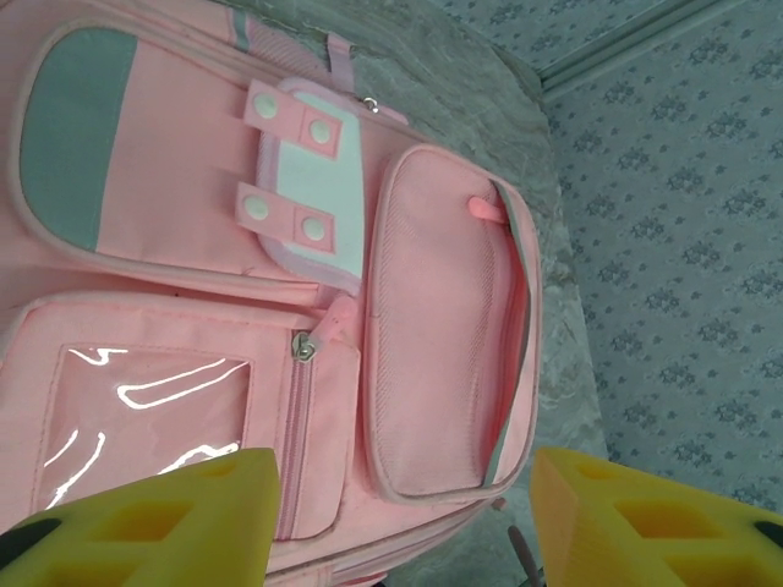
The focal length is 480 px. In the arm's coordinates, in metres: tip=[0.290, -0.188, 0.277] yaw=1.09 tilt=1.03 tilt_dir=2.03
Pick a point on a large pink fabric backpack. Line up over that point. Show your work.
Large pink fabric backpack: at (311, 286)
Spot straight below the gripper: (146, 460)
Gap right in the image ≈ 0.059 m
Gap up in the image ≈ 0.084 m
Image right, in the arm's axes = (cos(yaw), sin(yaw)) = (cos(1.09), sin(1.09)) = (0.462, 0.887)
Image up, in the arm's axes = (-sin(yaw), cos(yaw)) = (-0.887, 0.462)
Move = gap right * image right + gap up * image up = 0.059 * (0.462, 0.887) + 0.084 * (-0.887, 0.462) = (-0.047, 0.091) m
Target = tip + move = (0.290, -0.188) + (-0.047, 0.091) = (0.243, -0.097) m
Length of the move = sqrt((-0.047)^2 + 0.091^2) = 0.102 m
Lined up already (within 0.02 m)? 0.102 >= 0.02, so no
